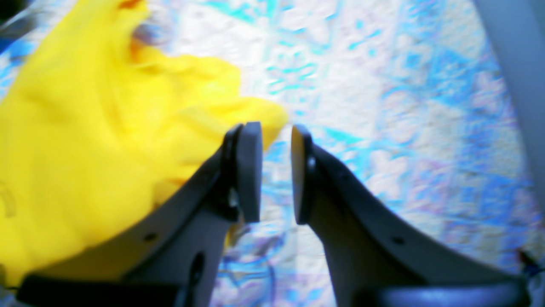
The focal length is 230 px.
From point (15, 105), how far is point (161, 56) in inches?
4.56

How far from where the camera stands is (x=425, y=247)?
5.4 cm

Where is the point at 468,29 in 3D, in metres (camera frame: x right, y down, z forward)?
(0.343, -0.218, 0.402)

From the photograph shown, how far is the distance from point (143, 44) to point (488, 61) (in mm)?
557

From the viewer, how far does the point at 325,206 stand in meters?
0.085

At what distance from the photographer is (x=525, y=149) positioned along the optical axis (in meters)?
0.445

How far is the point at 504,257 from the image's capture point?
42.7cm

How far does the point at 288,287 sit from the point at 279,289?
0.039ft

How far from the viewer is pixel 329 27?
30.3cm

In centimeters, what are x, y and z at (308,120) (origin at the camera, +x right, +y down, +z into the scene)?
(4.4, -4.1, 29.2)

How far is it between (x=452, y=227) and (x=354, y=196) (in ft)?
1.380

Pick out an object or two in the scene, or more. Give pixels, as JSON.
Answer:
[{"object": "shirt", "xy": [84, 128]}]

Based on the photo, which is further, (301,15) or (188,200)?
(301,15)

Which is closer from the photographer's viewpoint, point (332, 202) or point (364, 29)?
point (332, 202)

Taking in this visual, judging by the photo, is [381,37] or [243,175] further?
[381,37]

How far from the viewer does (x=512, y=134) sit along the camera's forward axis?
0.439 meters

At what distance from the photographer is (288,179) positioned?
281 millimetres

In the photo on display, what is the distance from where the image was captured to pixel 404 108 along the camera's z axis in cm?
34.5
